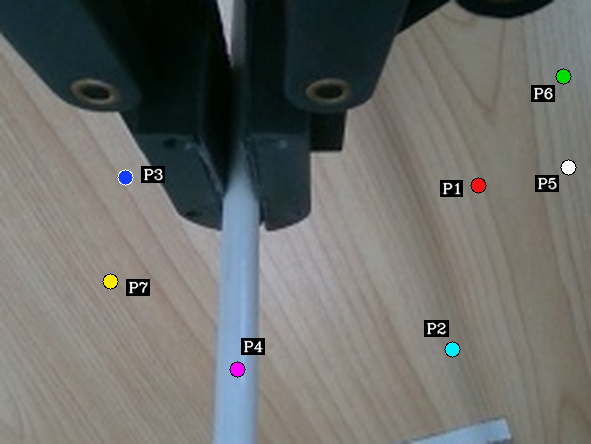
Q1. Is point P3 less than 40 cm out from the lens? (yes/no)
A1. yes

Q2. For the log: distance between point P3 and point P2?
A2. 14 cm

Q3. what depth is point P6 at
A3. 17 cm

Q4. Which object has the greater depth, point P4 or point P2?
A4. point P2

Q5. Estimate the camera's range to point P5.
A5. 19 cm

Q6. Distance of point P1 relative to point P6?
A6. 4 cm

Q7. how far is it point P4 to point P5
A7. 15 cm

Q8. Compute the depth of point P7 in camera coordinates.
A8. 21 cm

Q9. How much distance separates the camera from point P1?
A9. 19 cm

